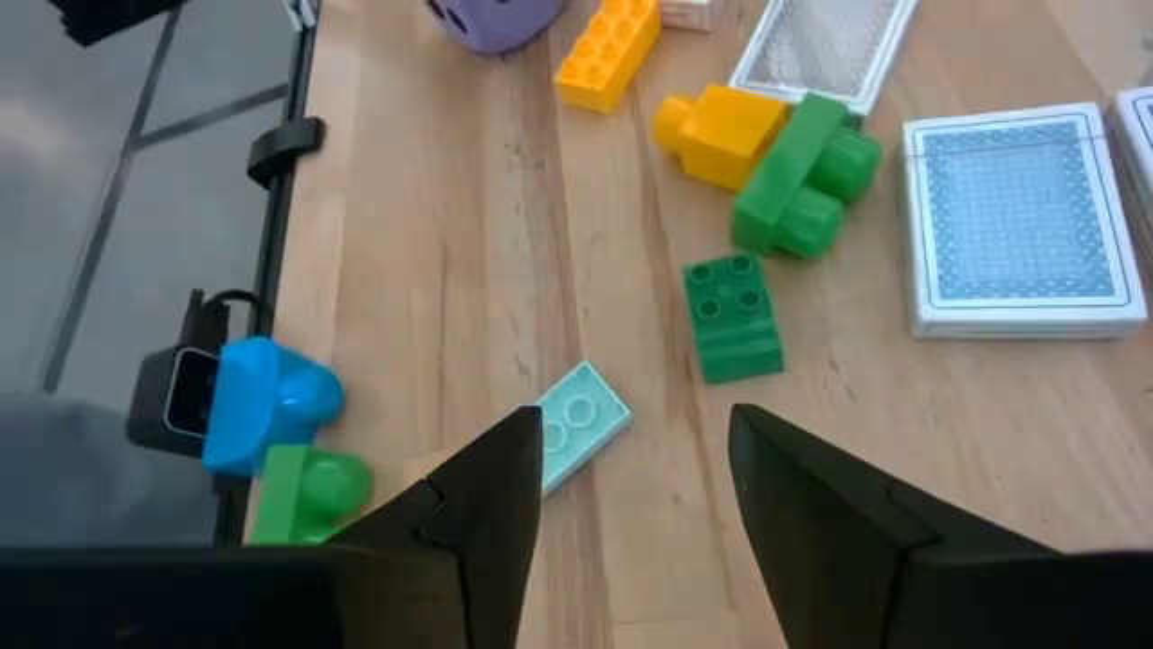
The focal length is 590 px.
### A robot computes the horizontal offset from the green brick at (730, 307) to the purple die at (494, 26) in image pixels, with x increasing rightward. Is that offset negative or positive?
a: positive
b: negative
b

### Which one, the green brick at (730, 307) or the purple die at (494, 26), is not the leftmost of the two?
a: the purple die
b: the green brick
b

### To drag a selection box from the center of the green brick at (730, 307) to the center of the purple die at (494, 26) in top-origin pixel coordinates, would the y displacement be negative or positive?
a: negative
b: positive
a

